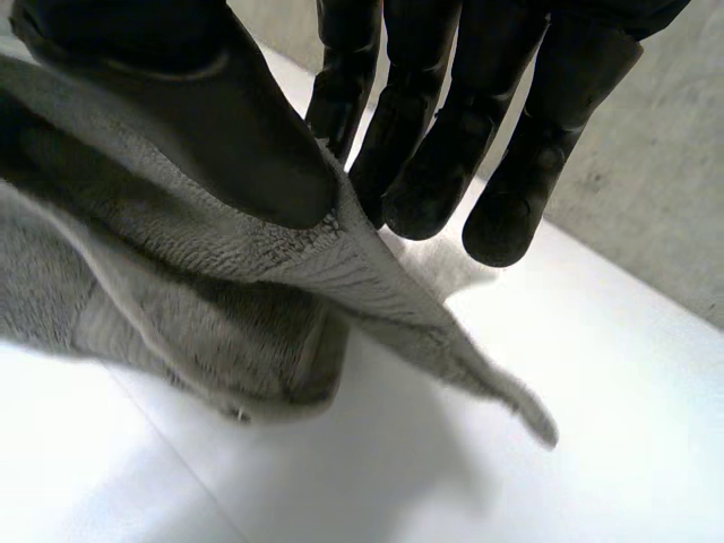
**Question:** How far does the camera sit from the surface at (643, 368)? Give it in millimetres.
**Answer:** 407

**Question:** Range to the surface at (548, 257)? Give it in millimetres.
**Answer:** 498

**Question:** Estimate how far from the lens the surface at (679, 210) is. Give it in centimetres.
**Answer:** 50.1

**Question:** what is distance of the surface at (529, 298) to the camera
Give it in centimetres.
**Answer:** 42.4

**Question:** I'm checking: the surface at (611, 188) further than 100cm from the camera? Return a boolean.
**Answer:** false

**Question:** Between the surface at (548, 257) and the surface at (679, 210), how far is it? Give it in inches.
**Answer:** 6.3

